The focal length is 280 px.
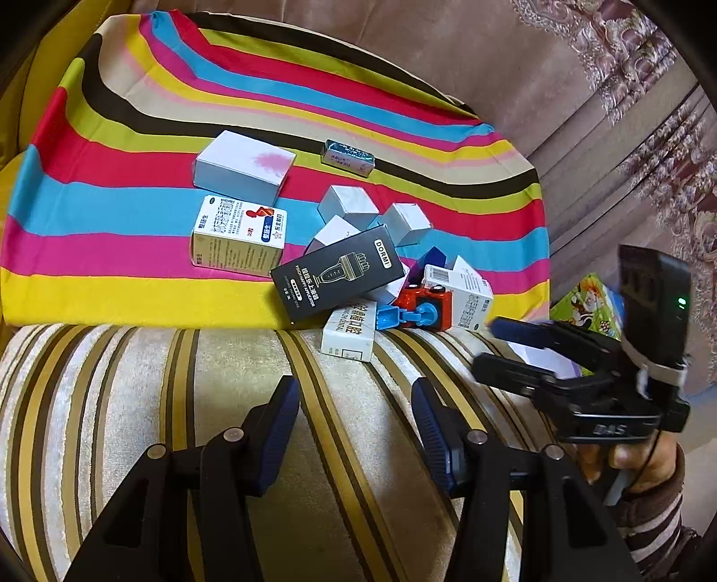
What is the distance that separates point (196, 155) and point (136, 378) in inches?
10.30

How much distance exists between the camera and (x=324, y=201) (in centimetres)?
26.4

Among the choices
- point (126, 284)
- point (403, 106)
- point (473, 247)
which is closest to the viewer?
point (126, 284)

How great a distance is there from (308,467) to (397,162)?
482 millimetres

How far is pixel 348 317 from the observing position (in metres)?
0.175

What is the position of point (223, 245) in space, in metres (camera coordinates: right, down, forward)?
(-0.090, -0.044, 0.173)

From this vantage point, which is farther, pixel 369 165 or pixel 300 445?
pixel 369 165

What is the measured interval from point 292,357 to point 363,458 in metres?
0.068

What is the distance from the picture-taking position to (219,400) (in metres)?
0.107

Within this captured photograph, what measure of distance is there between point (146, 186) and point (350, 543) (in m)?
0.311

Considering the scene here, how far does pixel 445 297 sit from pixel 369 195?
19.2cm

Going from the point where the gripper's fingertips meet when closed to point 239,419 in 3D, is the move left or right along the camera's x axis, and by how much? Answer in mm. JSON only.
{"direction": "left", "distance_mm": 48}

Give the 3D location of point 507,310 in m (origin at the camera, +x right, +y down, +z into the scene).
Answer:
(0.231, 0.002, 0.371)

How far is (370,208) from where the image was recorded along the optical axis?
26.4cm

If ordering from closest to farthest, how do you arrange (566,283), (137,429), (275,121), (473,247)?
(137,429), (275,121), (473,247), (566,283)

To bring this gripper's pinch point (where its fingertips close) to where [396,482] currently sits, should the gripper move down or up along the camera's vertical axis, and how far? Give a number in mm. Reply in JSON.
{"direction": "down", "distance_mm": 39}

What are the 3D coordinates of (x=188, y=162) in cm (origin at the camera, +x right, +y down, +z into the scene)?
(-17.9, -15.9, 22.9)

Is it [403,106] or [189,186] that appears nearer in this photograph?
[189,186]

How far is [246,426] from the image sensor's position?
0.266 ft

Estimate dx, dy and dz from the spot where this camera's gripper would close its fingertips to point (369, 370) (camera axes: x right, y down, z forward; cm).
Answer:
(0.9, 0.1, 2.5)

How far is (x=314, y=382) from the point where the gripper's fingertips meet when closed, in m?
0.020

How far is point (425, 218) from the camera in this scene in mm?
304

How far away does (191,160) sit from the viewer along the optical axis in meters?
0.231

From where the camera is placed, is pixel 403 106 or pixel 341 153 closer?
pixel 341 153

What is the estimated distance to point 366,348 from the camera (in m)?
0.155

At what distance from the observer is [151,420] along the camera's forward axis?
8.4 cm

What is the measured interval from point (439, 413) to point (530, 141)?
0.769 meters
